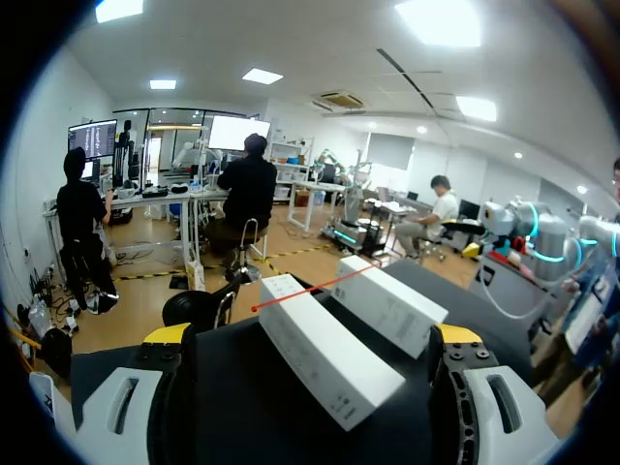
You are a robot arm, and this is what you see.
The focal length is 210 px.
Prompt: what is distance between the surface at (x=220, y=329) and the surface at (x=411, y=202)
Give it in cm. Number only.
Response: 522

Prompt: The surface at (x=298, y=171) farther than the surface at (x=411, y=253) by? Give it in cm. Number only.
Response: 253

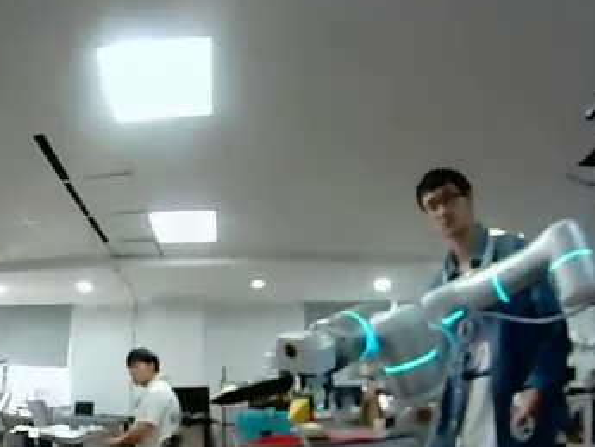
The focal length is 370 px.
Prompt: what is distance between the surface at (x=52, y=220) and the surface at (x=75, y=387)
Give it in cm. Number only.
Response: 311

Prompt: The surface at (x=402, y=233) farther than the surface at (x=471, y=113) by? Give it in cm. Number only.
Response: 177

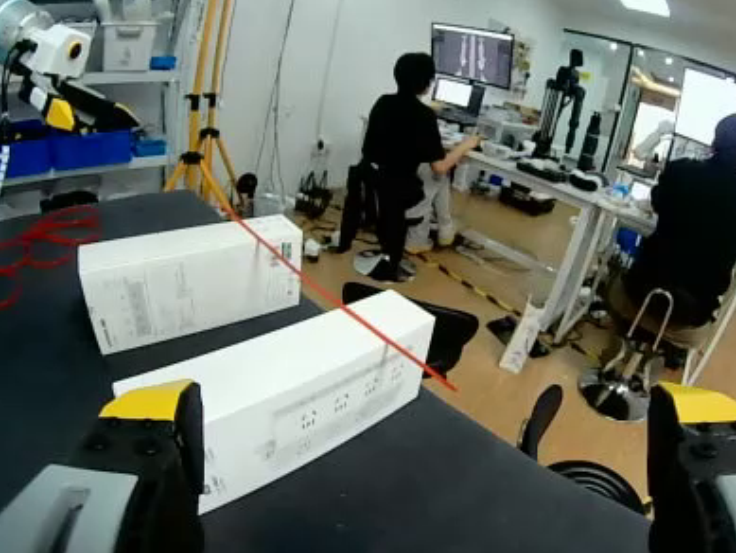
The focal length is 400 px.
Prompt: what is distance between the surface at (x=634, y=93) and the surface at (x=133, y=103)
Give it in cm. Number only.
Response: 592

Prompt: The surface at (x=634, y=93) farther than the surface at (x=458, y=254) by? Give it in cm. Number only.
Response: 170

